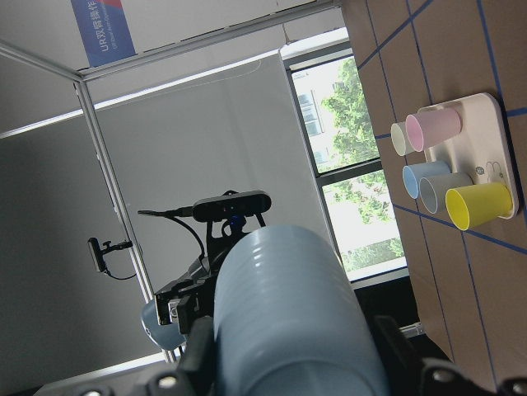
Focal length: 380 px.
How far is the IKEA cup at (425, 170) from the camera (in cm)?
86.9
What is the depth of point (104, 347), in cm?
233.4
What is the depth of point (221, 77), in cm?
216.2
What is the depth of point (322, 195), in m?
2.295
